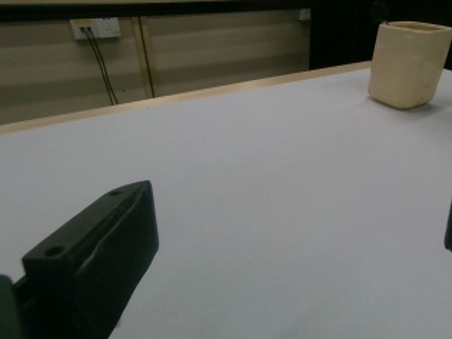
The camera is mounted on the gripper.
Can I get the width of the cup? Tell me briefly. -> Roughly 9.6 centimeters.
